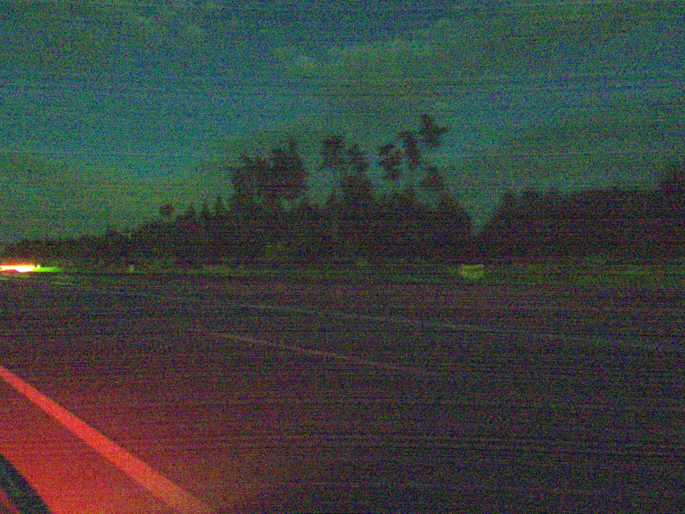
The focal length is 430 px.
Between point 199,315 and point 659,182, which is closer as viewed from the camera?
point 199,315

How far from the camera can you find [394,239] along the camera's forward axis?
230 feet

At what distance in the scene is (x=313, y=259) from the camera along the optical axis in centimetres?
7728

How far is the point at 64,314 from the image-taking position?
42.6 feet

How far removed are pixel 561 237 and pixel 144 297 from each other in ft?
155

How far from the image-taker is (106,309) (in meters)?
14.2

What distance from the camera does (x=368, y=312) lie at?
1181 centimetres

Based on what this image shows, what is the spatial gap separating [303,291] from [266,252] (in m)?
62.1

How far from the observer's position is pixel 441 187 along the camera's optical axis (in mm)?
77845

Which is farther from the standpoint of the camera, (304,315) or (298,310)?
(298,310)

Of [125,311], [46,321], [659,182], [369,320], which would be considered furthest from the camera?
[659,182]

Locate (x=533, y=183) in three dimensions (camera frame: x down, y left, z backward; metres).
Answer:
(-11.44, -30.70, -68.74)

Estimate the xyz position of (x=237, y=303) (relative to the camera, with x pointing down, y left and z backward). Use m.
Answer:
(1.60, 3.68, -15.03)

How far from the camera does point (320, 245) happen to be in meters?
75.8

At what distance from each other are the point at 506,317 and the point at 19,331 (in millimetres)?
10941

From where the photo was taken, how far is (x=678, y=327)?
7650 mm

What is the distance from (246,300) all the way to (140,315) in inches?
170

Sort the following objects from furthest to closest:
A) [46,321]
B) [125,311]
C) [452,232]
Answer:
[452,232]
[125,311]
[46,321]

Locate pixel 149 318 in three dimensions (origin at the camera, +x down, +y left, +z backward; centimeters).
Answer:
(162, 521, -1154)

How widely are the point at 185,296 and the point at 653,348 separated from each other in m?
16.9

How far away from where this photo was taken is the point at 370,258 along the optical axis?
71.4m

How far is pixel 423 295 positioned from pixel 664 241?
4558 cm

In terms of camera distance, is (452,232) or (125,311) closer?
(125,311)
